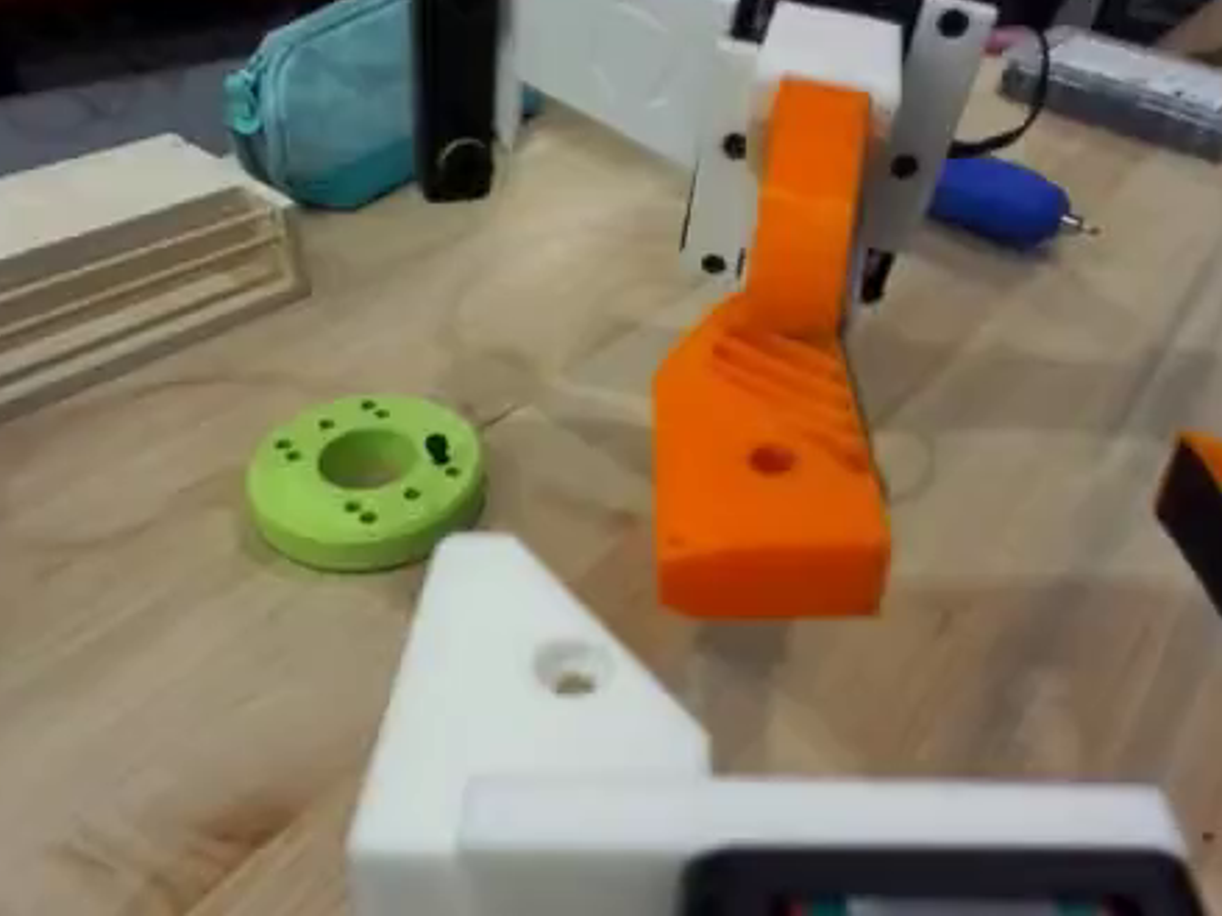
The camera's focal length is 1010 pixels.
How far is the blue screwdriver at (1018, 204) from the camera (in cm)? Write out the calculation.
Actual span ≈ 4.4 cm
Edges: (1006, 242), (1030, 171)
Span in the image = sqrt((1030 - 1006)^2 + (242 - 171)^2) = 75 px
Distance from the camera = focal length * actual span / span in the image = 1010 * 4.4 / 75 = 59.3 cm
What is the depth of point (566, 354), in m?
0.497
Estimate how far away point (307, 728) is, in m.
0.322
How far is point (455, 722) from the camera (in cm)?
12.4
